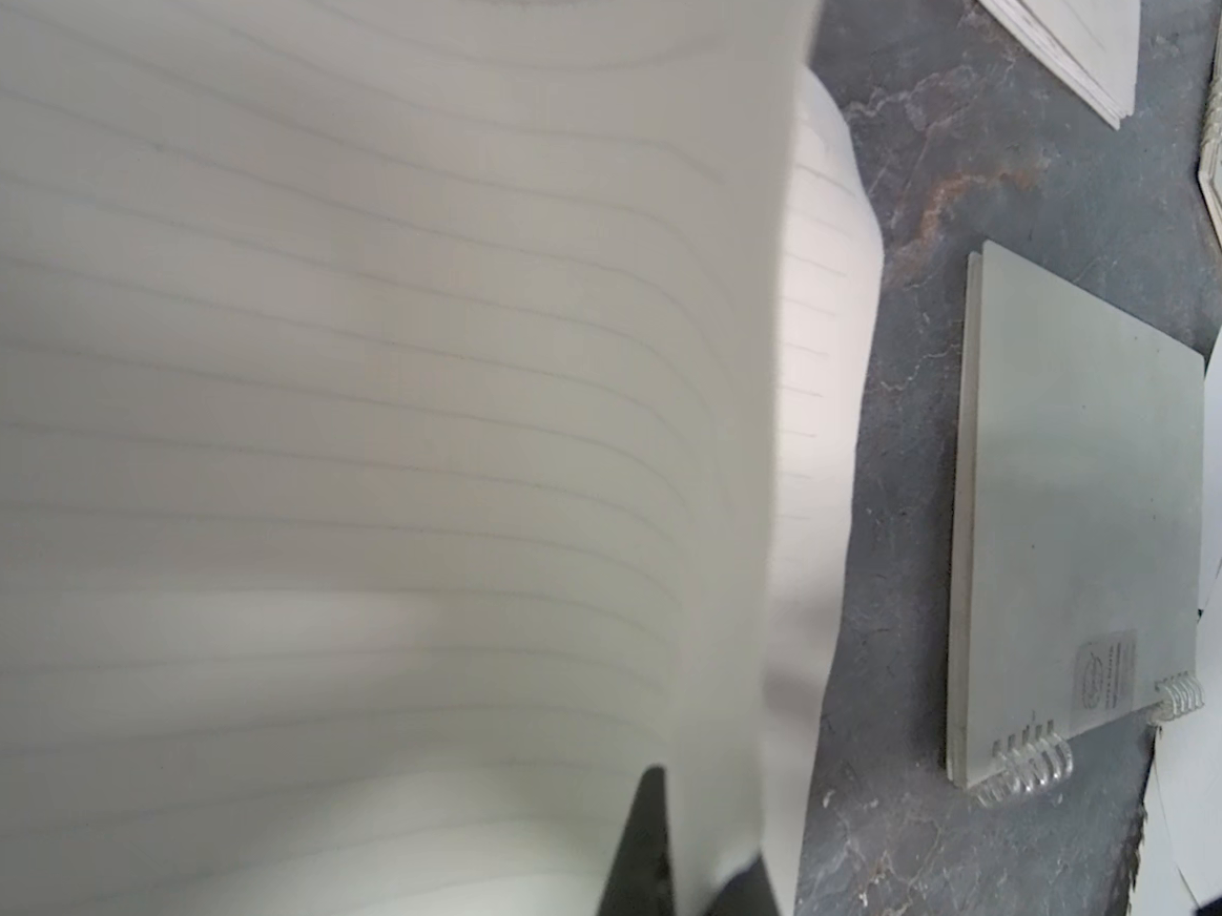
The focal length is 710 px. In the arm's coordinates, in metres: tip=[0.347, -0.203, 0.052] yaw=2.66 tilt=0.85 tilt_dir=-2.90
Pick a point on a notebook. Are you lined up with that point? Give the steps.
Notebook: at (1077, 450)
Going straight down, the gripper lands at: (553, 737)
Offset right in the picture ~ 0.214 m
Offset up in the picture ~ 0.045 m
Picture right, in the arm's axes = (cos(yaw), sin(yaw)) = (cos(2.66), sin(2.66)) = (-0.886, 0.463)
Picture up, in the arm's axes = (-sin(yaw), cos(yaw)) = (-0.463, -0.886)
Move = offset right * picture right + offset up * picture up = 0.214 * (-0.886, 0.463) + 0.045 * (-0.463, -0.886) = (-0.210, 0.059) m
Goal = tip + move = (0.347, -0.203) + (-0.210, 0.059) = (0.137, -0.144) m
Distance to move = sqrt((-0.210)**2 + 0.059**2) = 0.218 m
Lined up (within 0.02 m)? 0.218 >= 0.02, so no
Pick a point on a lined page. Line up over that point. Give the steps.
Lined page: at (222, 179)
Going straight down, the gripper lands at: (553, 737)
Offset right in the picture ~ -0.051 m
Offset up in the picture ~ 0.077 m
Picture right, in the arm's axes = (cos(yaw), sin(yaw)) = (cos(2.66), sin(2.66)) = (-0.886, 0.463)
Picture up, in the arm's axes = (-sin(yaw), cos(yaw)) = (-0.463, -0.886)
Move = offset right * picture right + offset up * picture up = -0.051 * (-0.886, 0.463) + 0.077 * (-0.463, -0.886) = (0.010, -0.092) m
Goal = tip + move = (0.347, -0.203) + (0.010, -0.092) = (0.357, -0.295) m
Distance to move = sqrt(0.010**2 + (-0.092)**2) = 0.093 m
Lined up before moving (within 0.02 m)? 0.093 >= 0.02, so no
